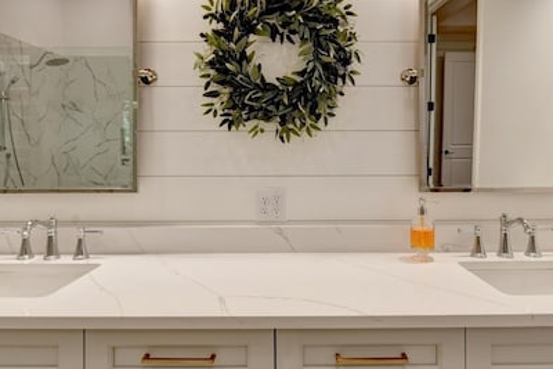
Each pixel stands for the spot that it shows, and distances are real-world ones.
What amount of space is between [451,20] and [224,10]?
79cm

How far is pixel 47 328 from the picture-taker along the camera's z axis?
99cm

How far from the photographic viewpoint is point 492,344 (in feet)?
3.31

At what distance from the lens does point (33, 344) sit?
102cm

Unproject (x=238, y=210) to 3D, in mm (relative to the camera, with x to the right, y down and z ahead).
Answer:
(-135, 91, 1590)

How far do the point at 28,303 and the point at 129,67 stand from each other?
2.76ft

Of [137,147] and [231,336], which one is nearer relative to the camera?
[231,336]

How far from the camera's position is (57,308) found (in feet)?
3.33

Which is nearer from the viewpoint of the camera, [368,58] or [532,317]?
[532,317]

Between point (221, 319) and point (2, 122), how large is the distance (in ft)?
3.74

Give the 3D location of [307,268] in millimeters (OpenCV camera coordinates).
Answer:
(95, 254, 1373)

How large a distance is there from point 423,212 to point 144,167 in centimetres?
97

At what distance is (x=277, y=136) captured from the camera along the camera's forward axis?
157 cm

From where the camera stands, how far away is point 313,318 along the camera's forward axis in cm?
97

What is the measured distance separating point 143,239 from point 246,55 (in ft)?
2.40

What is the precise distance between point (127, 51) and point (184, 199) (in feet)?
1.81

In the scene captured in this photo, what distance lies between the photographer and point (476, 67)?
154 centimetres

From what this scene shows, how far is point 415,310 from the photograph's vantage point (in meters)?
1.00

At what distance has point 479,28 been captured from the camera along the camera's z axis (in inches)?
60.1

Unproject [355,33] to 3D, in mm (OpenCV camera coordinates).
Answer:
(281, -534, 1549)
